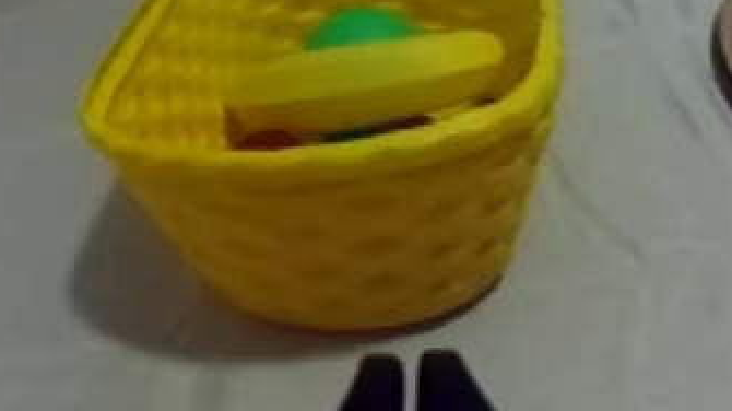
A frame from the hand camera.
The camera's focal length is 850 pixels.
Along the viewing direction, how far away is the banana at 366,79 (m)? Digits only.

0.345

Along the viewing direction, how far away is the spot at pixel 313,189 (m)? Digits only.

0.275

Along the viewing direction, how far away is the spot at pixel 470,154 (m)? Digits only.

0.275

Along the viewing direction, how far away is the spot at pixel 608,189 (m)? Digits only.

0.375

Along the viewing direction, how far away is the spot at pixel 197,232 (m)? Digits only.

0.309

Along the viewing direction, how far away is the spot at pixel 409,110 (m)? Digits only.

0.346

